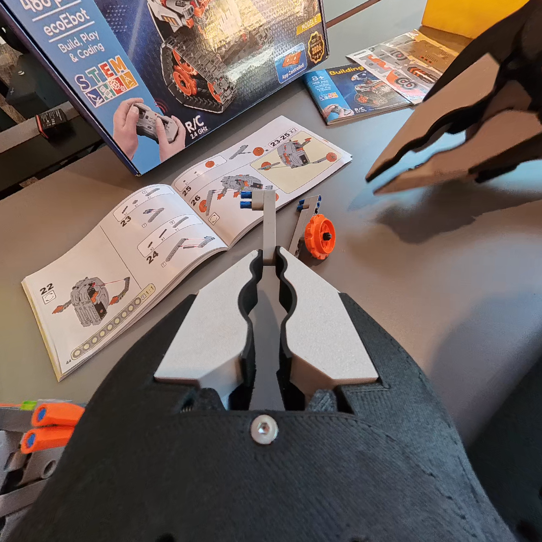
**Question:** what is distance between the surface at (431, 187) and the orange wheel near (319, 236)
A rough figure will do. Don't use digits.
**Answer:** one hundred fifty millimetres

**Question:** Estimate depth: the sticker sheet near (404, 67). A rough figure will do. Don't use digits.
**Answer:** three hundred thirty-seven millimetres

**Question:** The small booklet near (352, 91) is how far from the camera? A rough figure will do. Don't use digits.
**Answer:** three hundred twenty-three millimetres

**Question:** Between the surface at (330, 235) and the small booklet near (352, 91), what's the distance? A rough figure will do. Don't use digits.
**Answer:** two hundred sixty-three millimetres

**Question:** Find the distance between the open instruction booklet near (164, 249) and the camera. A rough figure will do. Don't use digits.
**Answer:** two hundred eighteen millimetres

